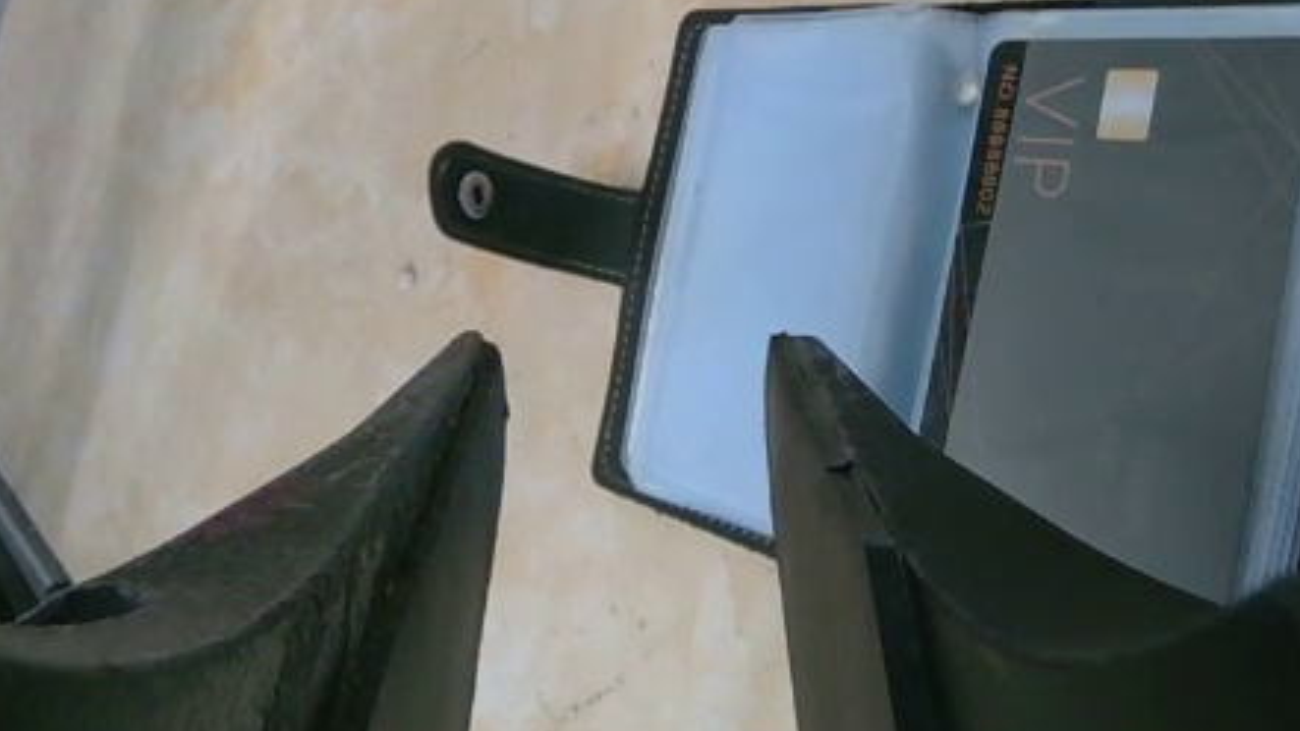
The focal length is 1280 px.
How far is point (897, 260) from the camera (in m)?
0.218
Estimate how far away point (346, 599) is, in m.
0.076
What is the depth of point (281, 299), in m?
0.405
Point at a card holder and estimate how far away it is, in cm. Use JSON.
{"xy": [546, 219], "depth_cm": 27.7}
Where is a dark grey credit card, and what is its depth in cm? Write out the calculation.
Location: (1136, 163)
Endpoints: (953, 270), (1282, 322)
Size in pixels = √((1282 - 953)² + (322 - 270)²) = 333 px
Physical size ≈ 5.1 cm
Depth = focal length · physical size / size in pixels = 1280 · 5.1 / 333 = 19.6 cm
